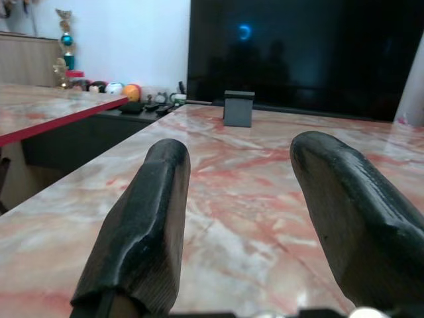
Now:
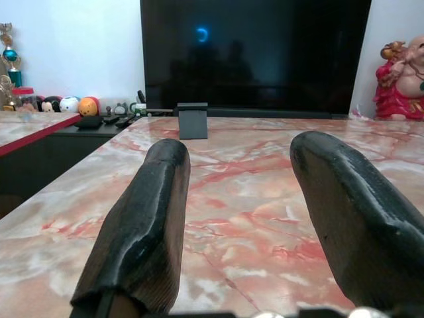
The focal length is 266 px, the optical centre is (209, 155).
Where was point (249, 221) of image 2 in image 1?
[296, 200]
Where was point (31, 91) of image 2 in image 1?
[82, 75]
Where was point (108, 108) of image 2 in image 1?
[149, 96]
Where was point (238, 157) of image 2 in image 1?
[283, 146]
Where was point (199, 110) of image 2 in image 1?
[246, 99]
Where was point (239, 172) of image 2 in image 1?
[284, 159]
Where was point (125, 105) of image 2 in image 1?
[165, 94]
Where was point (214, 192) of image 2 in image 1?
[260, 172]
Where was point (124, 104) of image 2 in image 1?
[165, 93]
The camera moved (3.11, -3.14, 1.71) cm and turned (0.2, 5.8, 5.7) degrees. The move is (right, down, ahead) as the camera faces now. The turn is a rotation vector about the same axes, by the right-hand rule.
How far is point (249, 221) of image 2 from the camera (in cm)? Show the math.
Match in image 1: (296, 200)
Lens distortion: small
Without the rotation = (296, 200) rotated by (-0.2, -5.8, -5.7) degrees = (271, 192)
Disparity in y = 192 - 221 = -29 px
Pixels from centre = 192 - 155 = 37 px
Depth = (focal length * move down - pixels from centre * move ahead) / disparity = (266 * (-3.14) - 37 * 1.71) / (-29) = (-835.24 - 63.27) / (-29) = -898.51 / (-29) = 31.0 cm
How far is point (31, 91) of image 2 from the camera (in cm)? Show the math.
Match in image 1: (82, 75)
Lens distortion: small
Without the rotation = (82, 75) rotated by (-0.2, -5.8, -5.7) degrees = (39, 87)
Disparity in x = 39 - 31 = 8 px, too small to triangulate
Depth by eye ~ 148.1 cm
